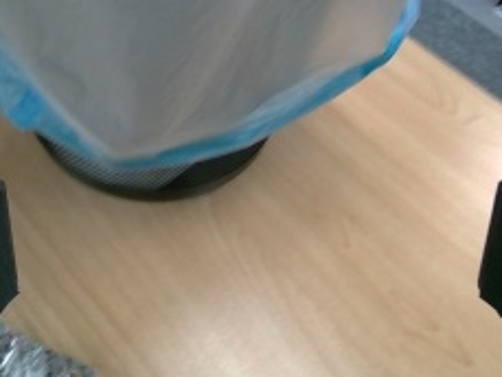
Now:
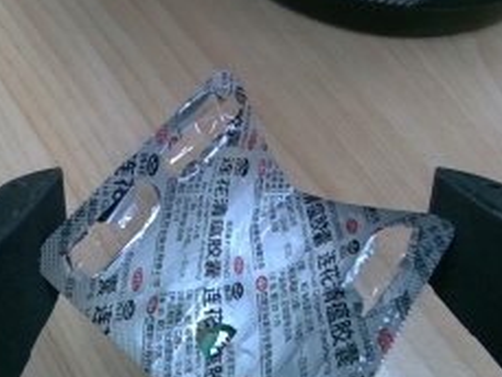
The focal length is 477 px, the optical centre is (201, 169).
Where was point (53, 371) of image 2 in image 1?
out of view
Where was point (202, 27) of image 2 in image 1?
[34, 207]
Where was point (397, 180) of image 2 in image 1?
[151, 303]
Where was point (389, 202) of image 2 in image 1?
[143, 318]
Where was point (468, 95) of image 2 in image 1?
[199, 238]
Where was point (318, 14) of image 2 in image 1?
[110, 191]
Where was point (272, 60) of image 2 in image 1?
[79, 227]
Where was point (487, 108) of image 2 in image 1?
[210, 246]
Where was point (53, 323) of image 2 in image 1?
out of view
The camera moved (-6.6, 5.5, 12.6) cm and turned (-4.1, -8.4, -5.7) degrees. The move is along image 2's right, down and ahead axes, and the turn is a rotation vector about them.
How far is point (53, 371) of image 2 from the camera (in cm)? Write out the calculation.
Same point in image 1: out of view, so can't triangulate
Depth ≈ 14.0 cm
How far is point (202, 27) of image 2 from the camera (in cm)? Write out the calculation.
Same point in image 1: (34, 207)
Lens distortion: small
Corrected for the turn = (34, 207) rotated by (4.1, 8.4, 5.7) degrees = (108, 159)
Parallax in y = 159 − 27 = 132 px
Pixels from centre = 159 − 169 = -10 px
Depth = (focal length × move down − pixels from centre × move ahead) ÷ parallax = (477 × 5.5 − (-10) × 12.6) ÷ 132 = (2623.5 − (-126)) ÷ 132 = 2749.5 ÷ 132 = 20.8 cm
